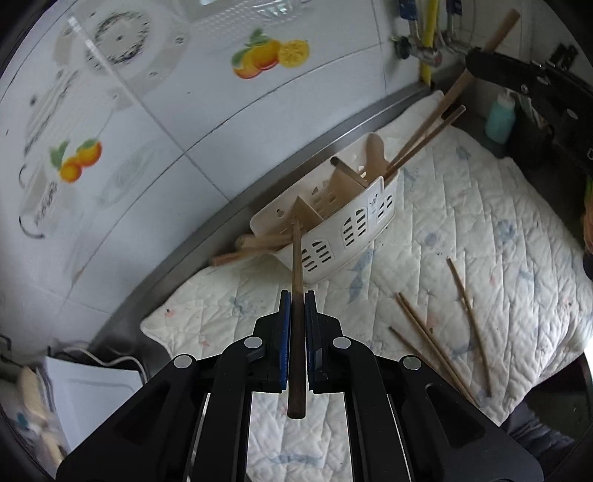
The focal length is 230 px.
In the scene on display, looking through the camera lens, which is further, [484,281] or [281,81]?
[484,281]

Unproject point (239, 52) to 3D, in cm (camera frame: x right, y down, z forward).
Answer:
(-6.3, -20.0, 17.8)

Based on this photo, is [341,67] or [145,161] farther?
[341,67]

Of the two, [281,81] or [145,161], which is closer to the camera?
[145,161]

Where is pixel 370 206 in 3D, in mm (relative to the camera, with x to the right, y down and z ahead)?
(87, -40, 265)

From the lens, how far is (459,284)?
0.905 ft

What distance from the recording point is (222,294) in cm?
38.0

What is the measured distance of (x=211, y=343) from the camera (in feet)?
1.158

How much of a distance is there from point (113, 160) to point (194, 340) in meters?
0.332

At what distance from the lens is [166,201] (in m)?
0.259

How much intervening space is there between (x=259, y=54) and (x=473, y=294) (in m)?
0.426

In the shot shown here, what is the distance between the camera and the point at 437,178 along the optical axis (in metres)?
0.358

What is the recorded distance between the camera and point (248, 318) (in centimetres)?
35.4

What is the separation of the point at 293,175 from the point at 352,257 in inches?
5.98

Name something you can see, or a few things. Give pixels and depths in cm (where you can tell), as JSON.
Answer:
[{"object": "wooden spatula", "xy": [442, 106]}, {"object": "white box", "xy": [92, 386]}, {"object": "quilted mat", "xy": [500, 241]}, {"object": "dark wooden chopstick", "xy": [296, 267]}, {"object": "white slotted utensil caddy", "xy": [344, 219], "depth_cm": 24.6}]

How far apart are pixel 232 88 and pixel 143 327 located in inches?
16.40

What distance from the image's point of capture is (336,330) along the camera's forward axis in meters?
0.088

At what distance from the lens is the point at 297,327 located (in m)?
0.112
